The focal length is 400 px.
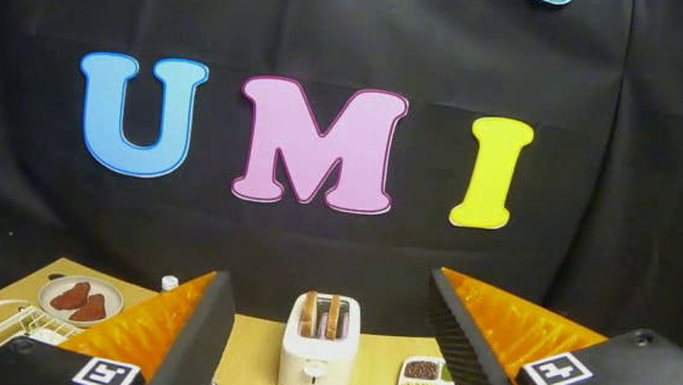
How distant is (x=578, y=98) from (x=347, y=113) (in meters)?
0.597

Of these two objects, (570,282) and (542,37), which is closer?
(542,37)

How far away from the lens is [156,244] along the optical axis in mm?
908

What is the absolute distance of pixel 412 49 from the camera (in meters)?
0.811

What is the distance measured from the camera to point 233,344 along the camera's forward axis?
30.15 inches

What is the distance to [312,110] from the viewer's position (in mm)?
839

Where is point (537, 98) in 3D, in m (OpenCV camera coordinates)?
(0.476, -0.241, 0.855)

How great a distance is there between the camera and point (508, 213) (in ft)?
3.051

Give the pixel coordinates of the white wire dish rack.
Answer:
(3, 328)

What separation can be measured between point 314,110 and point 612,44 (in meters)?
0.821

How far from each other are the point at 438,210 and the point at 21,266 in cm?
125.4

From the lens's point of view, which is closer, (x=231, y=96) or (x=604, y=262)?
(x=231, y=96)

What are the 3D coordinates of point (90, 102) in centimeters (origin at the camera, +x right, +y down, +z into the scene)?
(-60.7, -21.7, 80.4)

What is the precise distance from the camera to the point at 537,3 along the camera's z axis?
2.580 feet

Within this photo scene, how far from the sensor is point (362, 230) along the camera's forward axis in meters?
0.911

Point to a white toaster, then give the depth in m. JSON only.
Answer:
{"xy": [318, 347], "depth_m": 0.592}

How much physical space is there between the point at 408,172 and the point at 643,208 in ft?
2.130

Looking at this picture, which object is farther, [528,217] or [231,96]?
[528,217]

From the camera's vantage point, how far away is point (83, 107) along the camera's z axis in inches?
31.99
